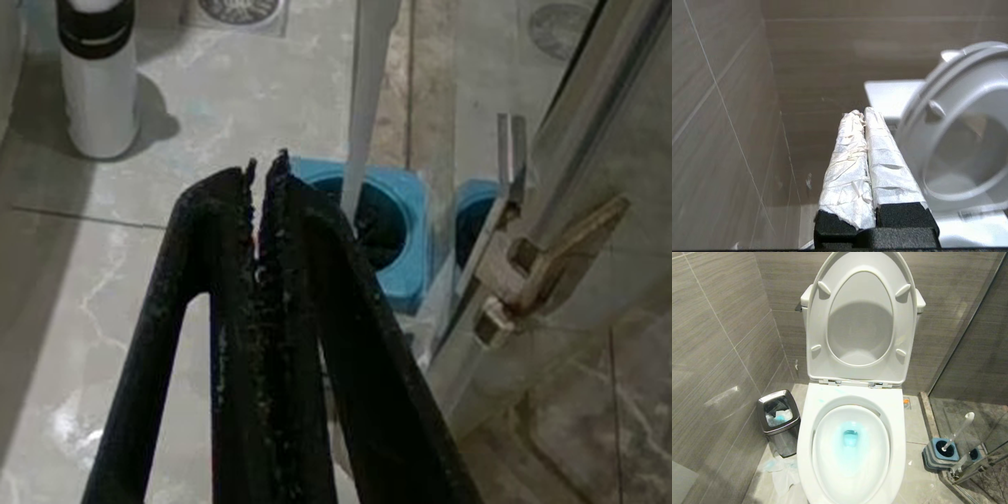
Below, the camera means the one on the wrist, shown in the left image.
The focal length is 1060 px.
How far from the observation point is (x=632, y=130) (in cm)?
43.3

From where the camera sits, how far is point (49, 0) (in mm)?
977

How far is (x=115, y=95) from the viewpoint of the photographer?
830 millimetres

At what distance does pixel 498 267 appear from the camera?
21.20 inches

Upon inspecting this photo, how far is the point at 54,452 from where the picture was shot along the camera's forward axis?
752 mm

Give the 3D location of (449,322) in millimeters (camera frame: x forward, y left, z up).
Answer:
(626, -61, -40)

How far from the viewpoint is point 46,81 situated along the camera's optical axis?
3.043 ft

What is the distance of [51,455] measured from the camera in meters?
0.750

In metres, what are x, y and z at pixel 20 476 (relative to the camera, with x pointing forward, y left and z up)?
(0.737, 0.228, -0.162)

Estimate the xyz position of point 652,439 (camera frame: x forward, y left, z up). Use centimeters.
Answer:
(81.3, -22.2, -13.5)

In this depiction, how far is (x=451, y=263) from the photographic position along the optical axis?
635mm

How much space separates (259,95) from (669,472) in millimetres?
456

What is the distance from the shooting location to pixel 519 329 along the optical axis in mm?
556
